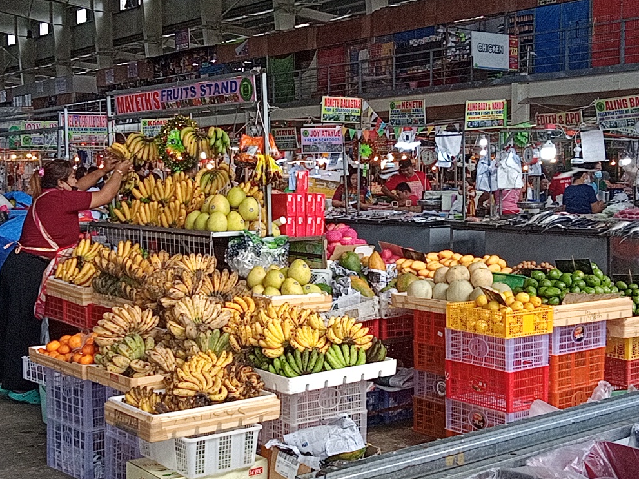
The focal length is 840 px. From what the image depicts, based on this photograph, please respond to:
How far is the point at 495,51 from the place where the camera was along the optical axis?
49.1 ft

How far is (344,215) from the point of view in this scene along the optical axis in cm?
1338

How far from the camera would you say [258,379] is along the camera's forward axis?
4.09m

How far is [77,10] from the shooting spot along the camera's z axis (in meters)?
30.5

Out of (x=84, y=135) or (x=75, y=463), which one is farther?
(x=84, y=135)

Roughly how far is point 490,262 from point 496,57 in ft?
30.7

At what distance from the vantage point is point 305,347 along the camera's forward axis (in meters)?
4.21

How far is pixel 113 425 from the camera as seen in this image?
4136 millimetres

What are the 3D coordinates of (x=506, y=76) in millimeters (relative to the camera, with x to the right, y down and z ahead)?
(3304, -2888, 14944)

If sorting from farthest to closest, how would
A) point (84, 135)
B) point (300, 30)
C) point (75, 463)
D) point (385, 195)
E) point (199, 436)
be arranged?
point (300, 30), point (385, 195), point (84, 135), point (75, 463), point (199, 436)

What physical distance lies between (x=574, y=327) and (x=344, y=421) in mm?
1668

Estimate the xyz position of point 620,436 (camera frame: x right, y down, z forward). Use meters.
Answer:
(0.94, 0.62, 2.67)

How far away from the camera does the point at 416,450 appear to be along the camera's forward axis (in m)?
2.24

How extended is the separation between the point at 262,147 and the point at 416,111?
8.59 metres

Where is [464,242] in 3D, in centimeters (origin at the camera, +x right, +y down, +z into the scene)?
(199, 4, 1160)

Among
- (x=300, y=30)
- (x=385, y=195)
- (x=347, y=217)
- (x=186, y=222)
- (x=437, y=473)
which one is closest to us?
(x=437, y=473)

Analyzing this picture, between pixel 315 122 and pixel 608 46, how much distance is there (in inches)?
231

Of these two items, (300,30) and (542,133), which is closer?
(542,133)

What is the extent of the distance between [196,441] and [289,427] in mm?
610

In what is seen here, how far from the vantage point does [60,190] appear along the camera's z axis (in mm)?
6181

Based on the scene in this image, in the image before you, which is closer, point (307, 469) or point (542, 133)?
point (307, 469)

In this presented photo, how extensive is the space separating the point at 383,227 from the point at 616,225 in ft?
12.5

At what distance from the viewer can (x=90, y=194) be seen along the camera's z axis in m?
6.22
